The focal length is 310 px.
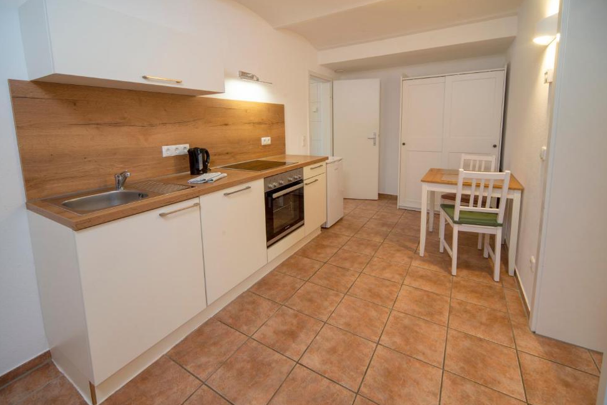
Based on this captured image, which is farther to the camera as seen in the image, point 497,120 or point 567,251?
point 497,120

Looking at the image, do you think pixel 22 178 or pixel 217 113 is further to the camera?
pixel 217 113

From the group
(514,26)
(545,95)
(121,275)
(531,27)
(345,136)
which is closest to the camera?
(121,275)

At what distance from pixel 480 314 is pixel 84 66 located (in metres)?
2.68

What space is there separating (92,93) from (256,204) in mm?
1210

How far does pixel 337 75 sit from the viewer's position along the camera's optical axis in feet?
17.3

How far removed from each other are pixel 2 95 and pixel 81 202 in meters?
0.59

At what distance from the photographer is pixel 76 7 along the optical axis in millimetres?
1387

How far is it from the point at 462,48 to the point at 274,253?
11.1 ft

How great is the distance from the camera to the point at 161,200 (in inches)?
61.3

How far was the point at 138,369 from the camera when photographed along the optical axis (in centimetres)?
160

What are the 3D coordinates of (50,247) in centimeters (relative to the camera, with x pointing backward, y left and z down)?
(-142, 118, 21)

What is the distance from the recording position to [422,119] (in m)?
4.33

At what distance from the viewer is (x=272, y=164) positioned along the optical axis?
2.77 m

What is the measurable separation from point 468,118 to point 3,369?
15.9 feet

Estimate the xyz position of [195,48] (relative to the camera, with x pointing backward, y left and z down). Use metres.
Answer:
(-1.98, 0.70, -0.99)

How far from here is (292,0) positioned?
278 cm

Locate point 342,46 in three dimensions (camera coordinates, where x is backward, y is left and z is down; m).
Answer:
(-4.21, -0.53, -2.12)

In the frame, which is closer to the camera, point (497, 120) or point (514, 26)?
point (514, 26)

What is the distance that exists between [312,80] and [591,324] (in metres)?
4.36

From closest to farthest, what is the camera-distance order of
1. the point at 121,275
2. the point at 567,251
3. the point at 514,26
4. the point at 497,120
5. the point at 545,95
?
the point at 121,275, the point at 567,251, the point at 545,95, the point at 514,26, the point at 497,120

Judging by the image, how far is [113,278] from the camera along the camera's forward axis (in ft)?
4.54

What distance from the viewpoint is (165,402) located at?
1435mm
